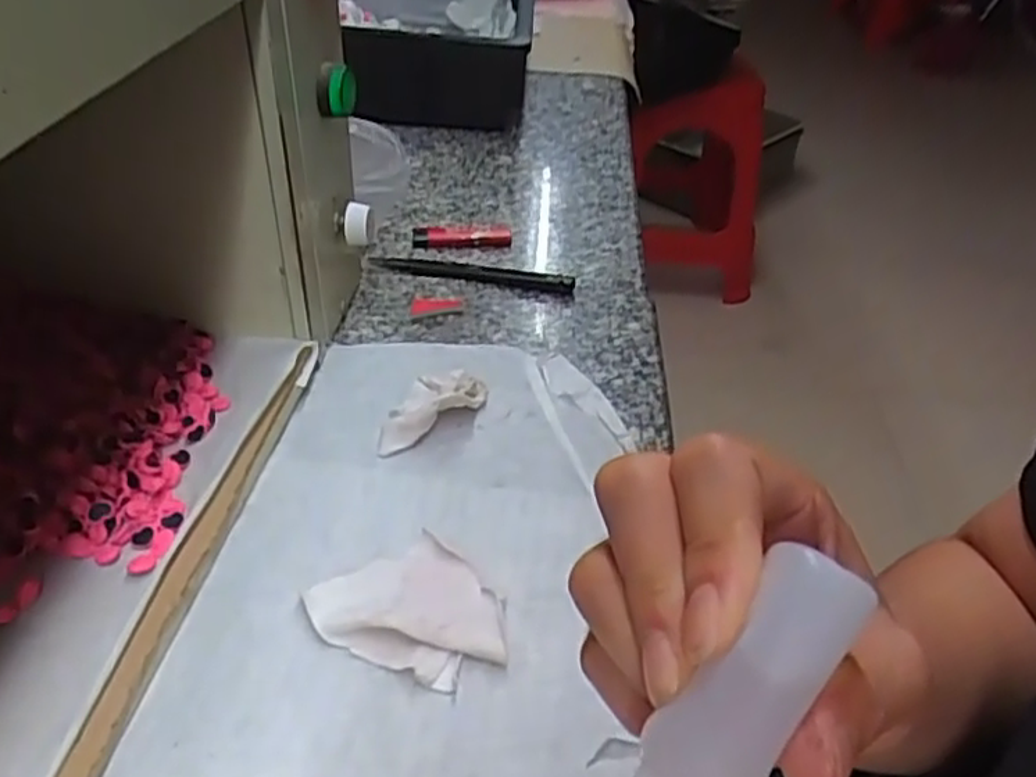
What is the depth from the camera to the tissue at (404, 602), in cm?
36.7
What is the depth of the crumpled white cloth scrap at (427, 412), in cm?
46.2
